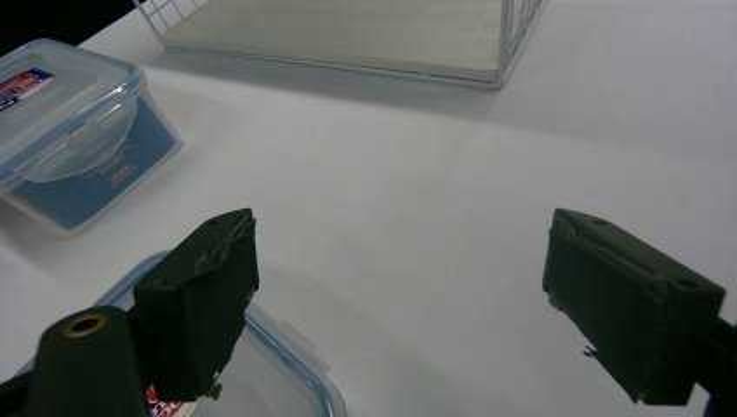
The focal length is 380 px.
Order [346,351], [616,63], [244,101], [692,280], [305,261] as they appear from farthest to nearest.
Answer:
1. [244,101]
2. [616,63]
3. [305,261]
4. [346,351]
5. [692,280]

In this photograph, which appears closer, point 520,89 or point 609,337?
point 609,337

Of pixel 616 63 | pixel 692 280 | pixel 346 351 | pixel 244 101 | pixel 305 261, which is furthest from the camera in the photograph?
pixel 244 101

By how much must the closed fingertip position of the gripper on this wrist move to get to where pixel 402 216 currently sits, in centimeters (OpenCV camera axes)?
(1.1, -0.2, 11.1)

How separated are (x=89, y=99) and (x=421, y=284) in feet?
0.81

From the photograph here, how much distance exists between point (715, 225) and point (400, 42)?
24.3 cm

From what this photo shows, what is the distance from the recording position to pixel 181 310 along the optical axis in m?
0.06

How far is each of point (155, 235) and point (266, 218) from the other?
82 millimetres

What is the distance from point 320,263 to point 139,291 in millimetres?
153

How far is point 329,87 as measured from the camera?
0.32m

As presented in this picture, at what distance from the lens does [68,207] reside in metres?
0.26

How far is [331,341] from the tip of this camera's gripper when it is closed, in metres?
0.10

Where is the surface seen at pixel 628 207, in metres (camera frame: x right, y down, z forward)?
(0.137, 0.000, 0.198)

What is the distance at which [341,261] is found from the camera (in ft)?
0.70

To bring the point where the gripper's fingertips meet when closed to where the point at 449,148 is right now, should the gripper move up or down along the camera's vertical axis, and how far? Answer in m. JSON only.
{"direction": "up", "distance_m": 0.046}

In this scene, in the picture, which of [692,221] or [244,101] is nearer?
[692,221]

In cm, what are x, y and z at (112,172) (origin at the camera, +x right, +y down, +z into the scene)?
(-18.5, -2.5, 27.2)

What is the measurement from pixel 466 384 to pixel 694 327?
0.12 metres

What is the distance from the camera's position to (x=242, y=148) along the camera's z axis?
0.30m

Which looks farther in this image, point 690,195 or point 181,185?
point 181,185

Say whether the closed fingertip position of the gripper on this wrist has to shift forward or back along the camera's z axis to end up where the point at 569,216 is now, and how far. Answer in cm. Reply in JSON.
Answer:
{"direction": "back", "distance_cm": 2.4}

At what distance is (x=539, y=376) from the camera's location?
158 mm

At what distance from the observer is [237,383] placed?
0.18 meters

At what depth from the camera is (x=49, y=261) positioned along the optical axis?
264 millimetres

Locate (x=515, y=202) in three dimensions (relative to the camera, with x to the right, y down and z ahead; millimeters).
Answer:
(83, -3, 213)

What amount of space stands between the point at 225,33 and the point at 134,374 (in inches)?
16.82

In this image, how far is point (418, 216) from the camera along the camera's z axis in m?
0.22
